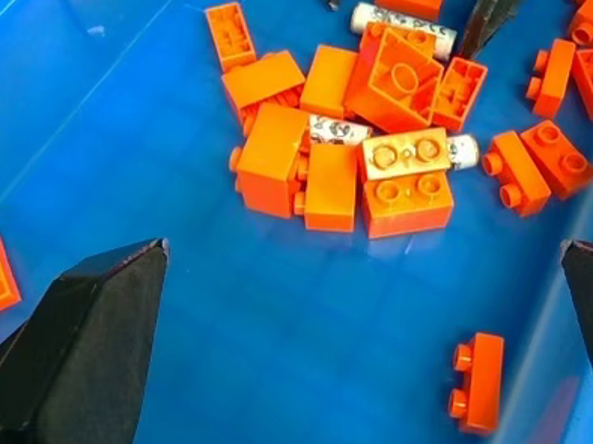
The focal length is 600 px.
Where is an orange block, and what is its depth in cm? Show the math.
Position in the image: (565, 167)
Edges: (529, 129), (581, 189)
Apparent size = √((581 - 529)² + (189 - 129)²) = 79 px
Real size ≈ 3.1 cm
Depth = focal length × real size / apparent size = 600 × 3.1 / 79 = 23.5 cm
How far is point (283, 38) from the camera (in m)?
0.27
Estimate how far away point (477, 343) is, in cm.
19.1
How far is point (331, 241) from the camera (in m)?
0.22
